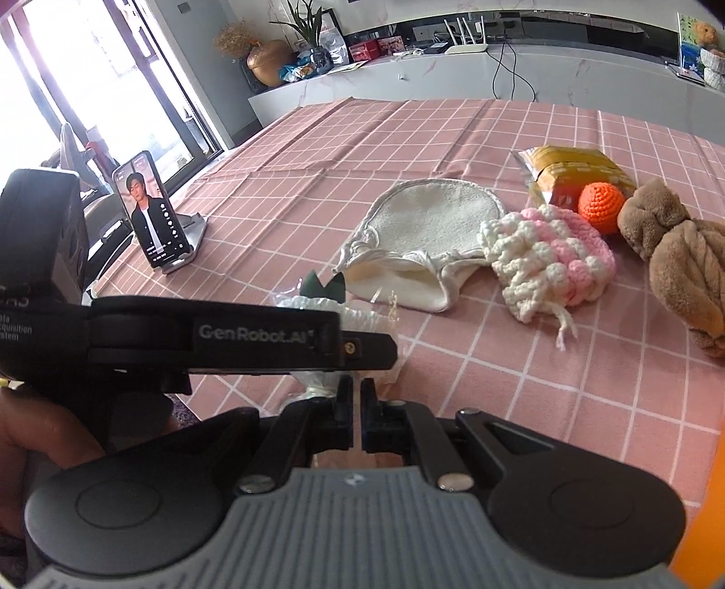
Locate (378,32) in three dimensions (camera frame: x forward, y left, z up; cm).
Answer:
(148.0, -12.3, 156.2)

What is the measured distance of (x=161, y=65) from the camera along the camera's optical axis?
5.711 feet

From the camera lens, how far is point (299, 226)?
1.243 feet

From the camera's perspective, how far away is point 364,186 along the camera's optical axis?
0.388 meters

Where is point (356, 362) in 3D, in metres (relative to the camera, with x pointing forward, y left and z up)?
(0.147, 0.000, -0.025)

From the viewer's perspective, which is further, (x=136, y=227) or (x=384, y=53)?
(x=384, y=53)

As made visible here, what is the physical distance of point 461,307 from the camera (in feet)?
0.771

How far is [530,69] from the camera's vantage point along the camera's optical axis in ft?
3.353

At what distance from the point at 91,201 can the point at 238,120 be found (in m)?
1.365

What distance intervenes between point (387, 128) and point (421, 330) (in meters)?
0.395

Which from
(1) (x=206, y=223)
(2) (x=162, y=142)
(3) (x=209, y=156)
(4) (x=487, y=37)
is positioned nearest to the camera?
(1) (x=206, y=223)

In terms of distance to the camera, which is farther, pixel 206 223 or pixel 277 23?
pixel 277 23

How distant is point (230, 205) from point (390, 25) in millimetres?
1704

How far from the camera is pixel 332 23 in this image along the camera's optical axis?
1511 mm

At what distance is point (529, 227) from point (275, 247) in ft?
0.867

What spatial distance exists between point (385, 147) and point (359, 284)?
27.4cm

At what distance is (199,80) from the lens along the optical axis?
1.920 metres

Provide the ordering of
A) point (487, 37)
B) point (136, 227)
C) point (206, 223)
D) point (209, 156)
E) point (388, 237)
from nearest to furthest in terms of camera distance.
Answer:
point (388, 237) → point (136, 227) → point (206, 223) → point (487, 37) → point (209, 156)

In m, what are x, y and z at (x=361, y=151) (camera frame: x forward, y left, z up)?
(0.459, -0.007, 0.224)

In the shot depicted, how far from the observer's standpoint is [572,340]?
18.8 centimetres

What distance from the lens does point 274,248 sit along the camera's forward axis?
36.9cm

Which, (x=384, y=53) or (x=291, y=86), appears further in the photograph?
(x=291, y=86)

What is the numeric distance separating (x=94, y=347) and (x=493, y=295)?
234 millimetres
